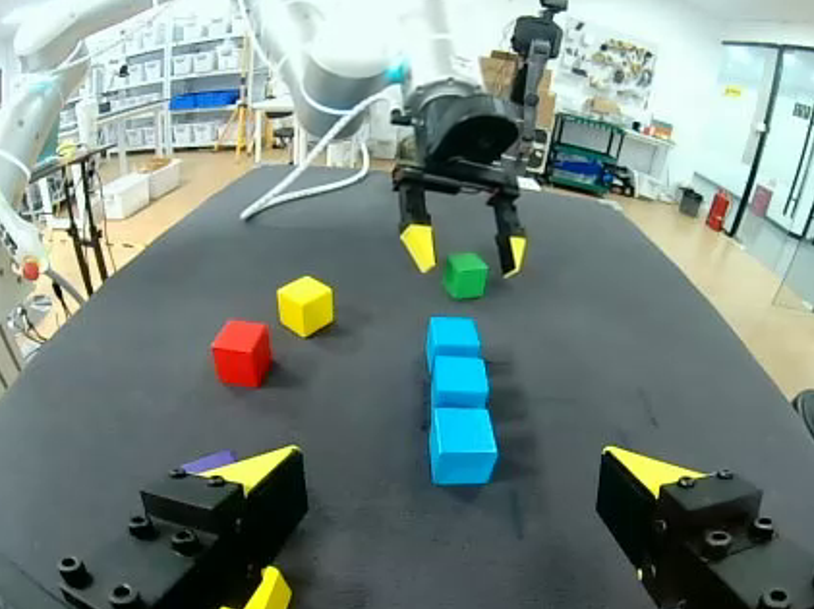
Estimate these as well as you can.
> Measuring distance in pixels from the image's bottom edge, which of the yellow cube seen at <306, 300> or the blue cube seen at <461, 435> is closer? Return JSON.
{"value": "the blue cube"}
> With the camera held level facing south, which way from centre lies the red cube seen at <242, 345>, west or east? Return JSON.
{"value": "east"}
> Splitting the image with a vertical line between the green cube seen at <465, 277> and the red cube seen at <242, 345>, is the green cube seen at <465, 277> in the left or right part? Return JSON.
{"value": "right"}
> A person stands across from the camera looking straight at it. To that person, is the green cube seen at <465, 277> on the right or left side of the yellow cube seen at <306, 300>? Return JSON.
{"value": "left"}
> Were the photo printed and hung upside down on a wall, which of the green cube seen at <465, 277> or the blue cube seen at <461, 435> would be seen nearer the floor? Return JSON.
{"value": "the green cube"}
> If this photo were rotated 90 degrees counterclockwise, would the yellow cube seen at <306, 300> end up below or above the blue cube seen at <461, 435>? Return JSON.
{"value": "below"}
